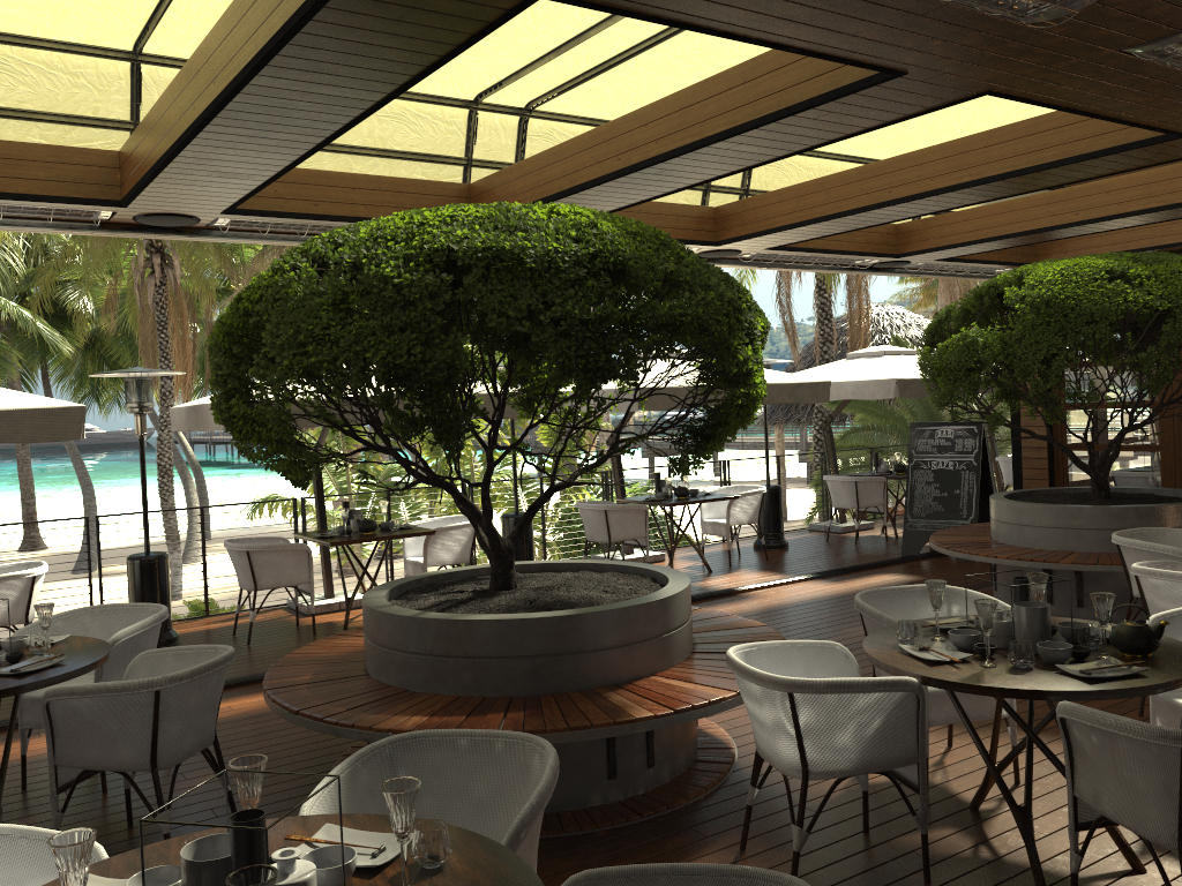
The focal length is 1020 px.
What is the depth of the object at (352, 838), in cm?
229.9
